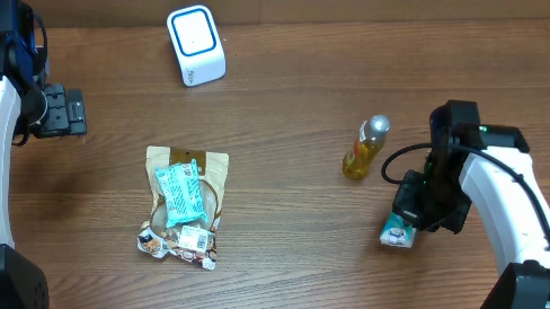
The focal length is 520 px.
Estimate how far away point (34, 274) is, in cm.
50.4
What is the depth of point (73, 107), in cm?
72.4
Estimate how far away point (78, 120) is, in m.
0.722
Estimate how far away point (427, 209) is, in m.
0.733
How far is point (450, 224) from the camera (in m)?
0.744
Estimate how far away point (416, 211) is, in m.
0.754
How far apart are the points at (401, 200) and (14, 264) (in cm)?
55.0
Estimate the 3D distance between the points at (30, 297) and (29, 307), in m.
0.010
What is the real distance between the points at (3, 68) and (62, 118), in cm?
19.3
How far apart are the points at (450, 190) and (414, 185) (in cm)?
10.4
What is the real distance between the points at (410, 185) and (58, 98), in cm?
52.5
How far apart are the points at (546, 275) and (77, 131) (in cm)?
57.5
